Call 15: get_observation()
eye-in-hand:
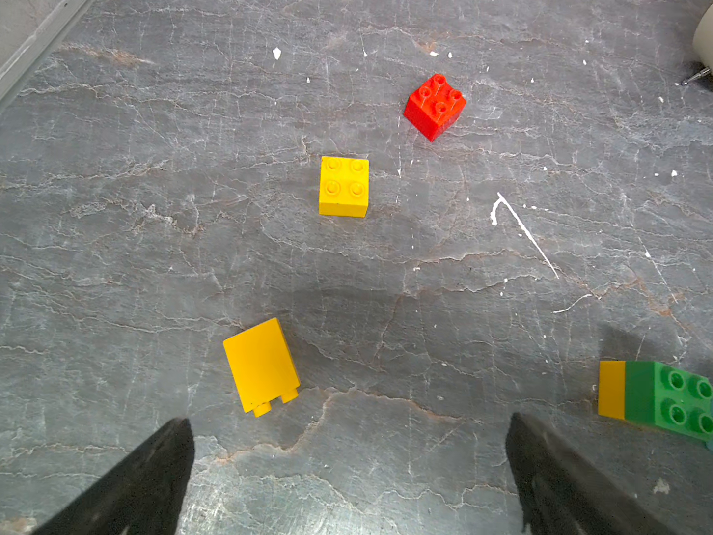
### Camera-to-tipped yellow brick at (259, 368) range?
Approximately 18.1 centimeters

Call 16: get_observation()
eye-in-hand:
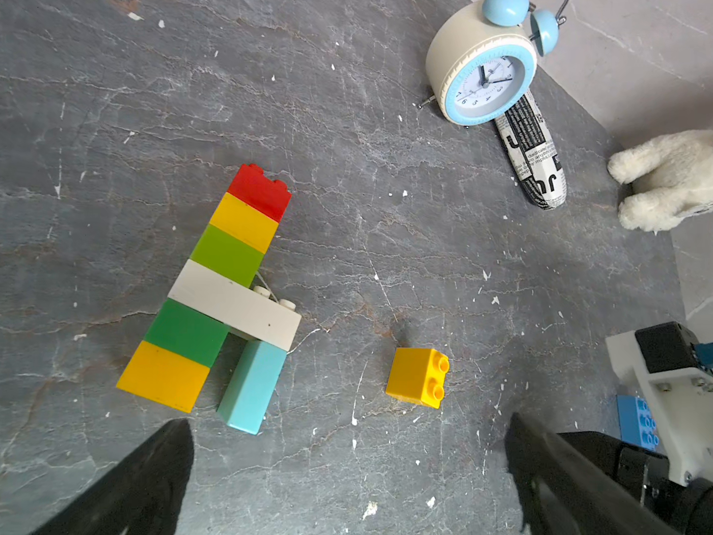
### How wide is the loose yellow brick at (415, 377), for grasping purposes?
Approximately 3.8 centimeters

